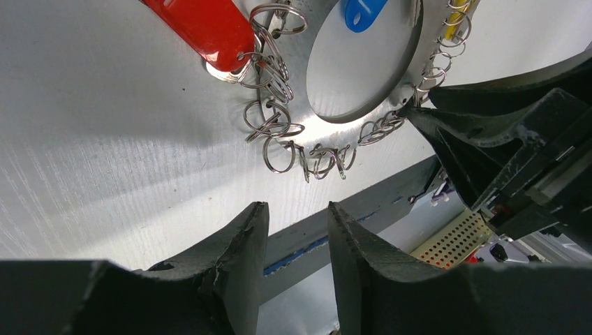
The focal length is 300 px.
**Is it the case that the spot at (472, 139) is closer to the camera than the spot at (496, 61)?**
yes

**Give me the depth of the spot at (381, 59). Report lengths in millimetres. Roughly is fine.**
192 mm

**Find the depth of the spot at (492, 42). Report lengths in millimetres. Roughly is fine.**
281 mm

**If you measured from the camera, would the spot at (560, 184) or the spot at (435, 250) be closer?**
the spot at (560, 184)

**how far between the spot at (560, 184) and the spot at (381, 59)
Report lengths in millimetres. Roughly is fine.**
122 mm

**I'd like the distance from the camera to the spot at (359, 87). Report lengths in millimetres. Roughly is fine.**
196 mm

